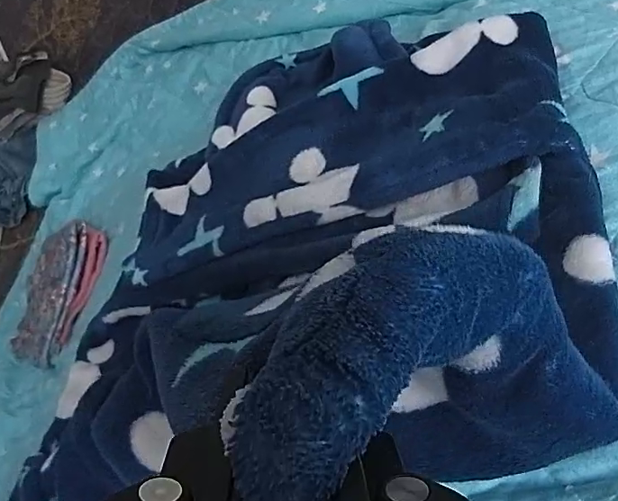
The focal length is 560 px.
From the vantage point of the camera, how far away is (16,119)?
47.68 inches

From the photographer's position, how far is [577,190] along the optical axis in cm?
25.8

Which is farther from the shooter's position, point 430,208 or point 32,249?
point 32,249

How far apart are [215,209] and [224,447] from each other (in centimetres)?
33.2

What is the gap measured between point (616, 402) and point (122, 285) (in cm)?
39.3

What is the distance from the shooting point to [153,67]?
103.8 cm

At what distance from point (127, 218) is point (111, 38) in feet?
2.337

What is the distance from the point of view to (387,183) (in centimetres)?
32.5

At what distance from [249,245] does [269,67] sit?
250 millimetres

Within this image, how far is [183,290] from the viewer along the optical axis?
408 mm

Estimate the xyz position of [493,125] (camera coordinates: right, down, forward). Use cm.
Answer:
(10.5, -7.0, 29.9)

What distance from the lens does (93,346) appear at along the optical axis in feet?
1.419

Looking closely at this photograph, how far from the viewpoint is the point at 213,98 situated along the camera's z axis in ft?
2.907

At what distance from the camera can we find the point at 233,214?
0.390 metres

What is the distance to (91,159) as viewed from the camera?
3.468 ft

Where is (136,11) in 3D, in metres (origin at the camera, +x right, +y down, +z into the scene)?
(-0.390, -0.548, 1.149)

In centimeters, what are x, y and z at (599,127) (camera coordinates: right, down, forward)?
(17.4, -7.3, 29.6)

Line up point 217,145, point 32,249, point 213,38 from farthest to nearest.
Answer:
point 32,249, point 213,38, point 217,145

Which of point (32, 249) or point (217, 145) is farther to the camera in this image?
point (32, 249)

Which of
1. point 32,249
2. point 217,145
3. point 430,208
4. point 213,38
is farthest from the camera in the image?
point 32,249

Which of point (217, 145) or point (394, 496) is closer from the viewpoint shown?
point (394, 496)

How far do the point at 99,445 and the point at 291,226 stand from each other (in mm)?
194

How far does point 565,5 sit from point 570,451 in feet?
1.233
